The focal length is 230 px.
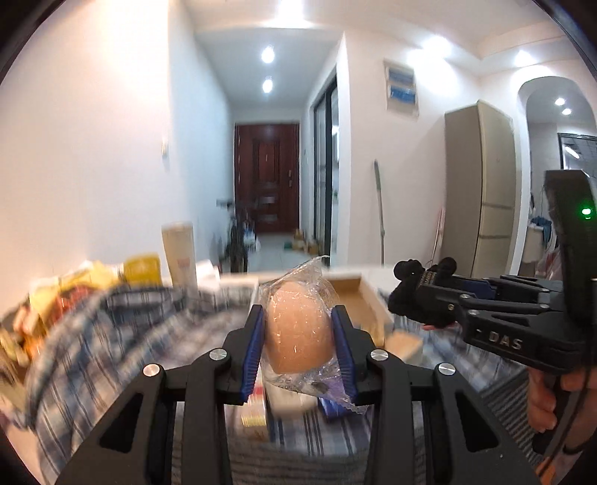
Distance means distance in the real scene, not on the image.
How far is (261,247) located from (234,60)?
278.3 cm

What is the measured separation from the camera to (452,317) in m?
0.133

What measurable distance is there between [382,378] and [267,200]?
14.124 feet

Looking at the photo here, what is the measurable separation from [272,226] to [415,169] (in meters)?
3.103

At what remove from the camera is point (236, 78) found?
7.472ft

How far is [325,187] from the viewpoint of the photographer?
2669 mm

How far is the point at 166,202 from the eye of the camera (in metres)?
1.265

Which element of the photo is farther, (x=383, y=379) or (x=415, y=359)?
(x=415, y=359)

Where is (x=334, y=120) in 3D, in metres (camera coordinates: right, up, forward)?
(0.422, 1.526, 2.338)

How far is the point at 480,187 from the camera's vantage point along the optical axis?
127.9 centimetres

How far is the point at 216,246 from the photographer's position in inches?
105.19

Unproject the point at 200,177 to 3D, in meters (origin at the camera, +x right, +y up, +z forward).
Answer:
(-0.944, 0.722, 2.005)

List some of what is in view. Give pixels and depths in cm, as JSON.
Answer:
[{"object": "brown door", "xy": [267, 179], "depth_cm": 410.2}, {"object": "striped cloth", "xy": [111, 335], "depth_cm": 27.1}]

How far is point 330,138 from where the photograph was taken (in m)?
2.424

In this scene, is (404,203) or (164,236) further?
(404,203)

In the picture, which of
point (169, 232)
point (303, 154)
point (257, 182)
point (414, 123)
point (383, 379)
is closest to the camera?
point (383, 379)

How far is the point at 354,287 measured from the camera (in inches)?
20.22

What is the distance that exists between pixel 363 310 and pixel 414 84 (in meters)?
2.043
